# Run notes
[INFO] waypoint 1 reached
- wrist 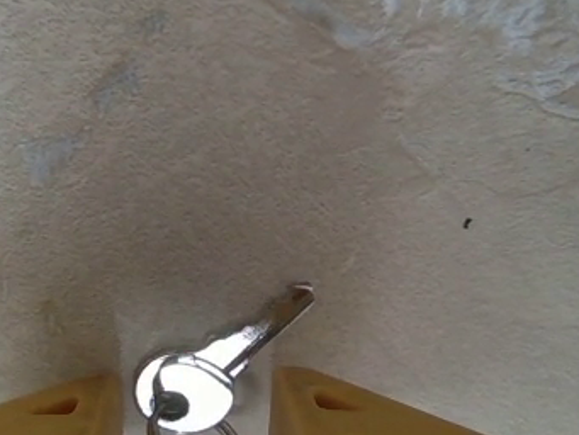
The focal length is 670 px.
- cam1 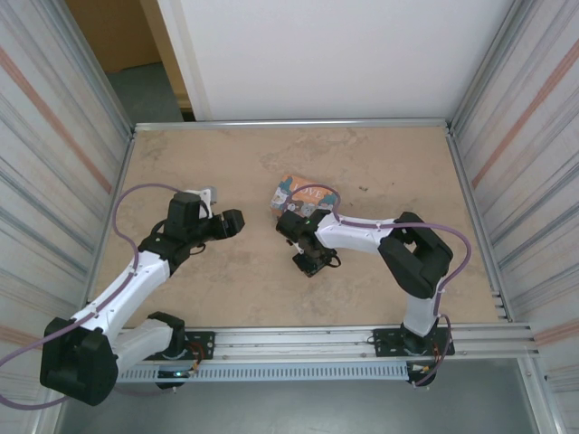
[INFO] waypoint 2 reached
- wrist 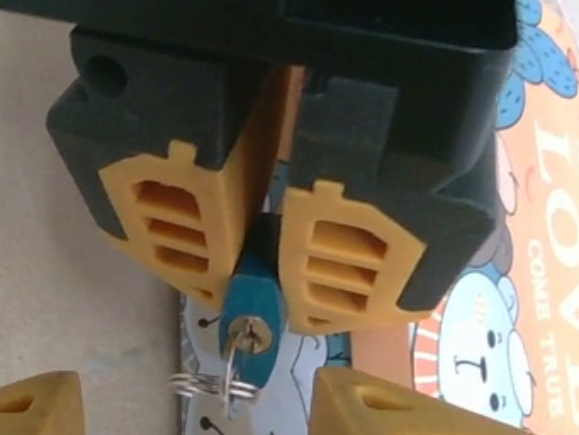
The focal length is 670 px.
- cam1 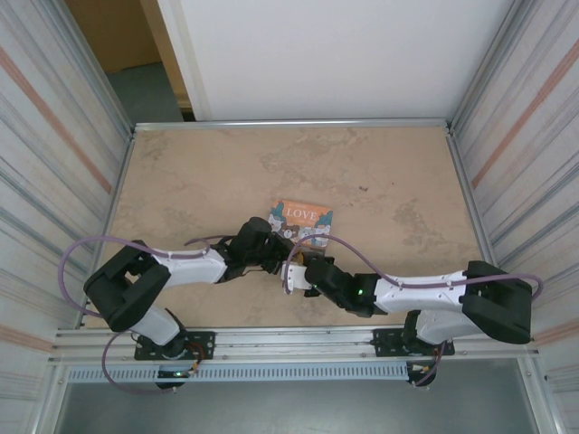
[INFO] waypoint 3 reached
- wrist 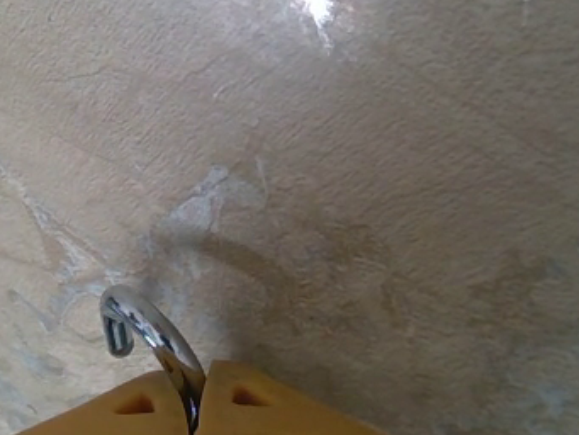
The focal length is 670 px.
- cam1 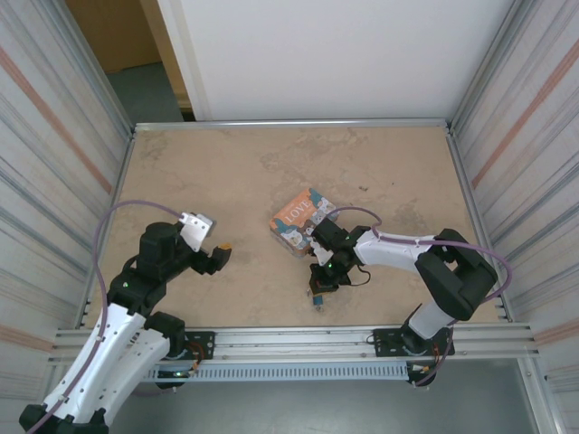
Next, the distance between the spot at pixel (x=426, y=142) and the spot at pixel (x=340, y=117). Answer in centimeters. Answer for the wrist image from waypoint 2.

0.9 centimetres.

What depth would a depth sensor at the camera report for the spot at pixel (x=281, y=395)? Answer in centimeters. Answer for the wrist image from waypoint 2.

15.9 centimetres.

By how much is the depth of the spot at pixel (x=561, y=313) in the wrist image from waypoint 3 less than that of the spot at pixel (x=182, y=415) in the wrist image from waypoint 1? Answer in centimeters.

2.3 centimetres.

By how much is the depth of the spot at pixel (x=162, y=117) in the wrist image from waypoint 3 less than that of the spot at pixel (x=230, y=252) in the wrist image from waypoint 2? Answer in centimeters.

2.9 centimetres.

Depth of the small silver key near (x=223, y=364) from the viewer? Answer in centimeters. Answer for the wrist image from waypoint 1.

9.5 centimetres.

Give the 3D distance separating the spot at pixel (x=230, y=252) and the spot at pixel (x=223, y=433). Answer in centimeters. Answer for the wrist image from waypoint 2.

7.9 centimetres.

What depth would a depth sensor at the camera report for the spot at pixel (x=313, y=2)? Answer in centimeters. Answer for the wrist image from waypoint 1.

7.2 centimetres.

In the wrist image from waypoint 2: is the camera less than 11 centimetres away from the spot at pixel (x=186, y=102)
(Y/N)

Y.

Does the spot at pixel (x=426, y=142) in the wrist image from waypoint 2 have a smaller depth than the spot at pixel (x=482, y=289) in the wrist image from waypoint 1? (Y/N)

Y.

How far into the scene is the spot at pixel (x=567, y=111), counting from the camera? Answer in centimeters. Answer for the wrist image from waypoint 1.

8.4 centimetres.

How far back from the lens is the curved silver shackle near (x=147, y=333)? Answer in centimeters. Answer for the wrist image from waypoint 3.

9.0 centimetres.

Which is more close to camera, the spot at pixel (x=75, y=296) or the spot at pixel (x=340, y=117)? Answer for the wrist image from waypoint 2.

The spot at pixel (x=340, y=117).

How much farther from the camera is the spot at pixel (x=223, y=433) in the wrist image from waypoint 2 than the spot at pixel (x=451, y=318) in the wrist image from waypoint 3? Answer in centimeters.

9.2 centimetres.

